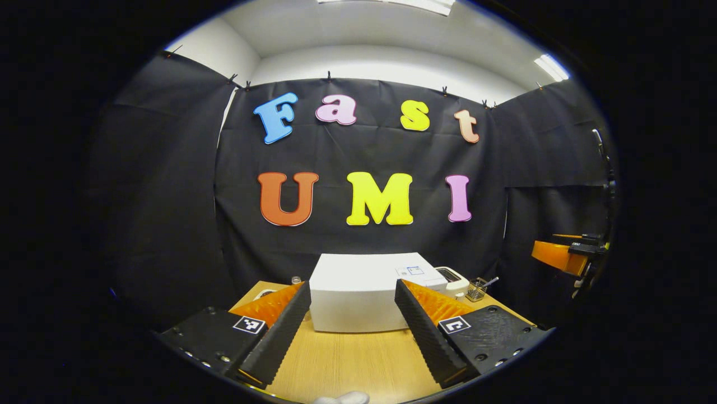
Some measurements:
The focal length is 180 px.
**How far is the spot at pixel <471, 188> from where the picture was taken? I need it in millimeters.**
877 millimeters

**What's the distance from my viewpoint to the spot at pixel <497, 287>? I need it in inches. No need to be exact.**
31 inches

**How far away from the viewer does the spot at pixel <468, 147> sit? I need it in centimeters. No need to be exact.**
89 centimeters

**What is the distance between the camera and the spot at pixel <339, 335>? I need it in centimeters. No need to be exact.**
42 centimeters

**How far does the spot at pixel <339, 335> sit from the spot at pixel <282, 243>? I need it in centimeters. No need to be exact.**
53 centimeters

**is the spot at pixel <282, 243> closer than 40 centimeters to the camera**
nope

